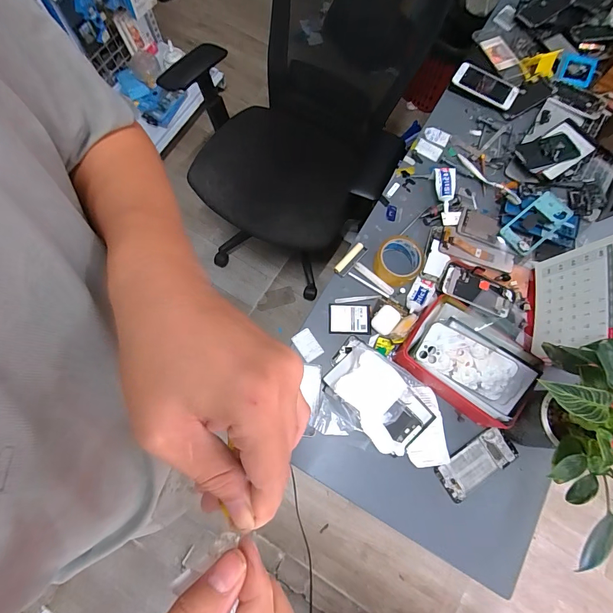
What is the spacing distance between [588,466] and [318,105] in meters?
1.28

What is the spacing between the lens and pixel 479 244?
75.7 cm

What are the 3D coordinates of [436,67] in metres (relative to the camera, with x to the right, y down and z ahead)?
(0.530, -0.972, 1.451)

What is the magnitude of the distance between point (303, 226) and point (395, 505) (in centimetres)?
80.8

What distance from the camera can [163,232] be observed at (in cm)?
22.5

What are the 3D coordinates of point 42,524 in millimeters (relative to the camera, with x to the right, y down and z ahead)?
(-165, 137, 223)

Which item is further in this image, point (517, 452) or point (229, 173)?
point (229, 173)

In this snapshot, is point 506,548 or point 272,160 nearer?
point 506,548

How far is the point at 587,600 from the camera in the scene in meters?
1.25

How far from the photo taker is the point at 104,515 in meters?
0.28

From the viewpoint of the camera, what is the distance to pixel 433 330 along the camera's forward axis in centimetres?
62.7

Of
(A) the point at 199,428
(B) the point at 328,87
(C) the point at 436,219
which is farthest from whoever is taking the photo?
(B) the point at 328,87

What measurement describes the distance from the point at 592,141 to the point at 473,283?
1.611 feet

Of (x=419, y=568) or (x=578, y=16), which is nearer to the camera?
(x=578, y=16)

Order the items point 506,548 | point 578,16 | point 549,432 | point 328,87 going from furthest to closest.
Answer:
point 328,87 → point 578,16 → point 506,548 → point 549,432

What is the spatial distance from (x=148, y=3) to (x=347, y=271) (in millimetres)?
1438

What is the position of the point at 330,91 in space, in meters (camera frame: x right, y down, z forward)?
(0.083, -0.745, 1.238)

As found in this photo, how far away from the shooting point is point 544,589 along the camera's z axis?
1.26 meters

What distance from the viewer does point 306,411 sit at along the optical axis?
23.5 centimetres

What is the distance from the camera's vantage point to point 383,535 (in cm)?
125.9

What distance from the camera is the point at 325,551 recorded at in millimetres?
1238

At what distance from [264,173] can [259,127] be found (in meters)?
0.20

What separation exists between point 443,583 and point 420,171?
4.426 ft
